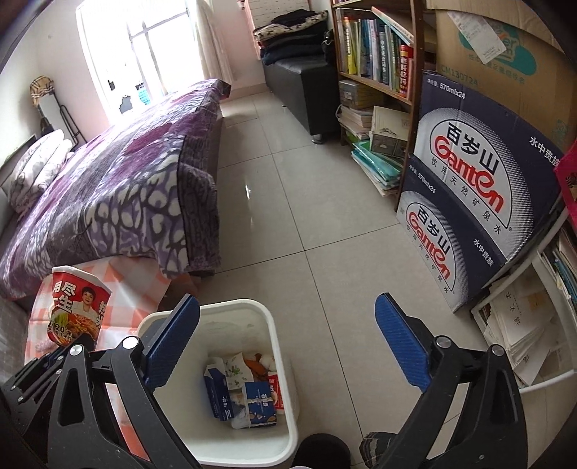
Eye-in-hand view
Compare the depth of the spot at pixel 353,362 and the spot at pixel 220,170; which is closer to the camera?

the spot at pixel 353,362

i need the depth for the spot at pixel 245,125

approx. 1349 mm

I want to know how far the spot at pixel 206,310 is from the camera.

approx. 281 mm

how far away is the spot at pixel 347,63 from the camera in this shot

approx. 644 mm

How far back from the spot at pixel 99,210 is the spot at pixel 202,94 along the optical axis?

approx. 482 mm

